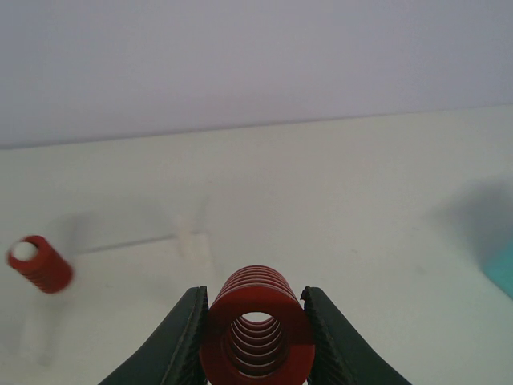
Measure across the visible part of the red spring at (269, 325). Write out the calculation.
Physical size ≈ 2.2 cm
Endpoints: (207, 325), (309, 325)
Size in pixels = 309 - 207 = 102 px
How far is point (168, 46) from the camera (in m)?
0.324
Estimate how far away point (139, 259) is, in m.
0.295
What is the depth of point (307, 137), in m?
0.422
